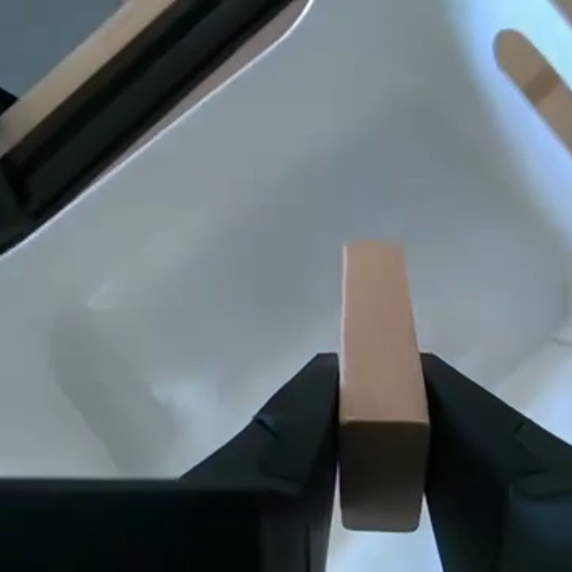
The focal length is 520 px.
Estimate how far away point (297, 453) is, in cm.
6.5
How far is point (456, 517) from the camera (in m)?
0.080
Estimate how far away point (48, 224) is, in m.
0.144
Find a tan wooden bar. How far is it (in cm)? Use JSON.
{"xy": [375, 343], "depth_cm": 9.6}
